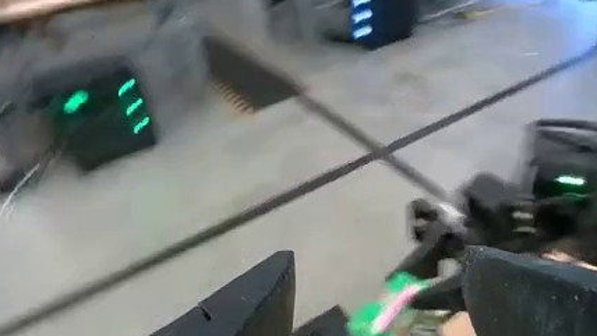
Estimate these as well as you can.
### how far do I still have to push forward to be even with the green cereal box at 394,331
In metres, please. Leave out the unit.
0.225

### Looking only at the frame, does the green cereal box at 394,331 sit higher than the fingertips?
no

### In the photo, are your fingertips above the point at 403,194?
no

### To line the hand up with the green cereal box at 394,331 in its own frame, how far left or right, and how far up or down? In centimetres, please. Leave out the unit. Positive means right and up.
(4.0, -18.9)

